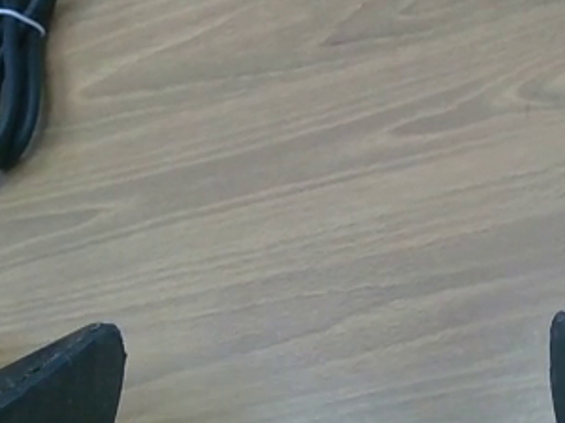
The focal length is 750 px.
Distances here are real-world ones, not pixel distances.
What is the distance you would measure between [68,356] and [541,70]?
25.8cm

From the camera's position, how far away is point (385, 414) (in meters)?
0.282

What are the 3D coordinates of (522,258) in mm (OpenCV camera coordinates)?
(96, 19, 289)

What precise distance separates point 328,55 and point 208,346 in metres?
0.150

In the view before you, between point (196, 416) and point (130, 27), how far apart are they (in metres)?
0.216

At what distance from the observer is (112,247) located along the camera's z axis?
0.357 m

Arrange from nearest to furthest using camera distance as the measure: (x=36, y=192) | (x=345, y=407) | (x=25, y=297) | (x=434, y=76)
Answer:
(x=345, y=407) < (x=434, y=76) < (x=25, y=297) < (x=36, y=192)

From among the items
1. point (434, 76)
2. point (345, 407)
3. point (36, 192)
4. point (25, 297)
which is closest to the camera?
point (345, 407)

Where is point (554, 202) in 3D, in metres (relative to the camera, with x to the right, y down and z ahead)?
(0.111, -0.004, 0.294)

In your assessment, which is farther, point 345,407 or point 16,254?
point 16,254

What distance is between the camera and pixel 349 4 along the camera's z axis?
0.370 meters

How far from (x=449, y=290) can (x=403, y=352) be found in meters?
0.031

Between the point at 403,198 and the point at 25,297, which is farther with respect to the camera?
the point at 25,297

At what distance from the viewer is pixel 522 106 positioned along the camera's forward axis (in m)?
0.316

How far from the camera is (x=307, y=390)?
11.67 inches

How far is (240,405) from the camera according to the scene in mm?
304

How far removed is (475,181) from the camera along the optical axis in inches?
12.18

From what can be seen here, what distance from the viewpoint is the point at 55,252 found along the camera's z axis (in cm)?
36.7

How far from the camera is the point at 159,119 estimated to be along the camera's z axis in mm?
380

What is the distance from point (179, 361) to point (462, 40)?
192mm

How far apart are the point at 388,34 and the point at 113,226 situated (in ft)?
0.522

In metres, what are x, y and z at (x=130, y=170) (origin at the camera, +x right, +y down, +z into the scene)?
(-0.073, -0.020, 0.372)

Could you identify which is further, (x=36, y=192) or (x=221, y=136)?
(x=36, y=192)
